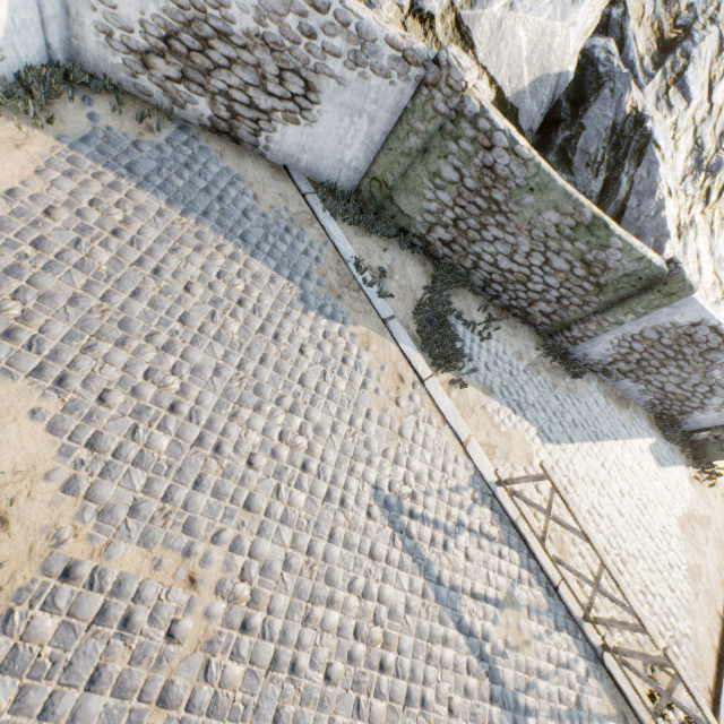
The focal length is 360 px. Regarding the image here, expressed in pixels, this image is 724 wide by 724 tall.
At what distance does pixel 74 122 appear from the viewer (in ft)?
18.8

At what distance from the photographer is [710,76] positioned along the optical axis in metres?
11.9

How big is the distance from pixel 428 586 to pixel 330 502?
206 centimetres

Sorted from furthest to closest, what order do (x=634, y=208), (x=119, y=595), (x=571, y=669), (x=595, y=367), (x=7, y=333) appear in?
1. (x=595, y=367)
2. (x=634, y=208)
3. (x=571, y=669)
4. (x=7, y=333)
5. (x=119, y=595)

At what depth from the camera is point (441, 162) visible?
6992mm

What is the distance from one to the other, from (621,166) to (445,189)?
4882 mm

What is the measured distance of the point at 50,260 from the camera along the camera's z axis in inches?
190

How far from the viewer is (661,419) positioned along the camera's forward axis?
1140 centimetres

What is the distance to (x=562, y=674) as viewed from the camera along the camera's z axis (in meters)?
6.19

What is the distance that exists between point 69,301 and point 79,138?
2932 mm

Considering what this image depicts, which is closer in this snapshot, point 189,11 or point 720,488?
point 189,11

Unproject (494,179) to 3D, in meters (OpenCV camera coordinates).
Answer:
(2.57, -3.53, 6.99)

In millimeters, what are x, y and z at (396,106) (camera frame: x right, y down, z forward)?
(619, -4575, 6492)

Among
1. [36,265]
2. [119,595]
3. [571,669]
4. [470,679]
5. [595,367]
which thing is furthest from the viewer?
[595,367]

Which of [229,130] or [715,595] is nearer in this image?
[229,130]

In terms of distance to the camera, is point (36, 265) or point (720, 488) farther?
point (720, 488)

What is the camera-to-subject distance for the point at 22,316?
4.45m

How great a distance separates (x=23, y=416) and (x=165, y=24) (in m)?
6.08

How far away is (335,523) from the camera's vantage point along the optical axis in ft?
17.4

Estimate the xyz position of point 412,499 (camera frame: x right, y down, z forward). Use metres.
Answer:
(0.85, 2.31, 6.08)

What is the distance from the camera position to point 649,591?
8.08 m

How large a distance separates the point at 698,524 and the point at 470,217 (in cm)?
1071

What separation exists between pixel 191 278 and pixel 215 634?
189 inches
